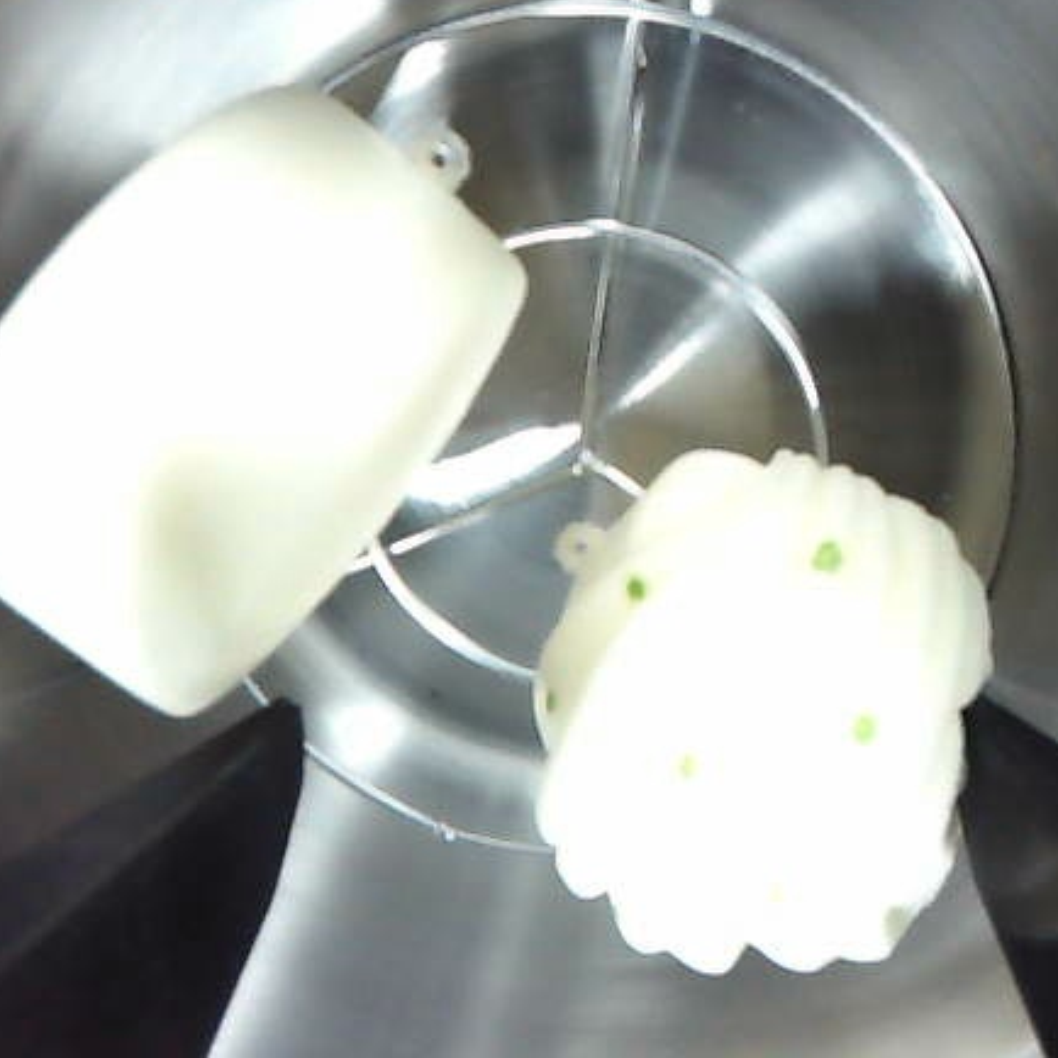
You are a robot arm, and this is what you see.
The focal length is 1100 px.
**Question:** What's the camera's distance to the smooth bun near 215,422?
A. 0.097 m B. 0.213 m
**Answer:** A.

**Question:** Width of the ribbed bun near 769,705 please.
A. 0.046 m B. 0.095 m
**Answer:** A.

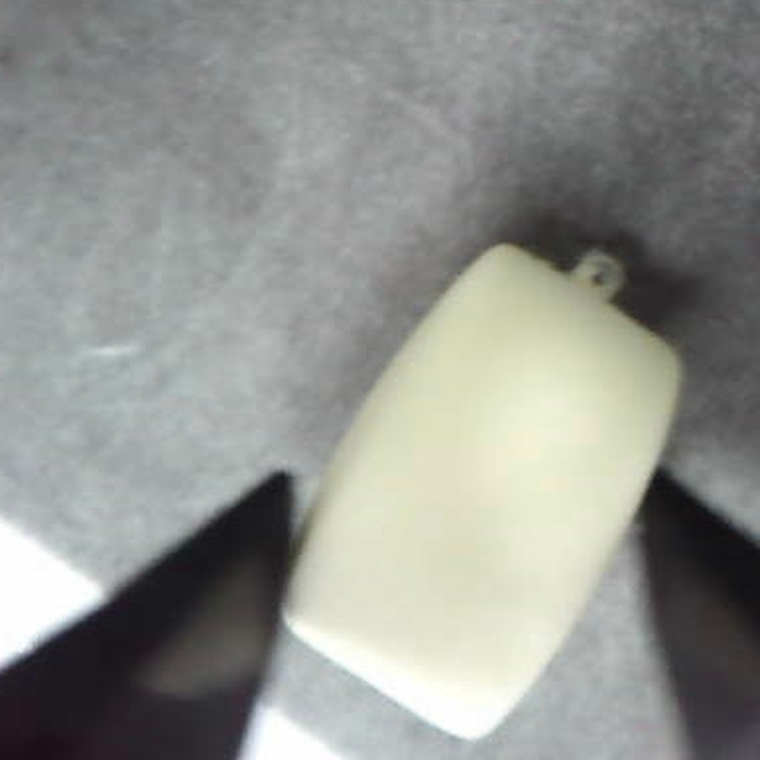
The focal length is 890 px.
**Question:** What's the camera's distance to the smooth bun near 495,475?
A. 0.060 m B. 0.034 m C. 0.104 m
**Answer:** C.

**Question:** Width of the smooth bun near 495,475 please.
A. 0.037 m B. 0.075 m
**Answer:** A.

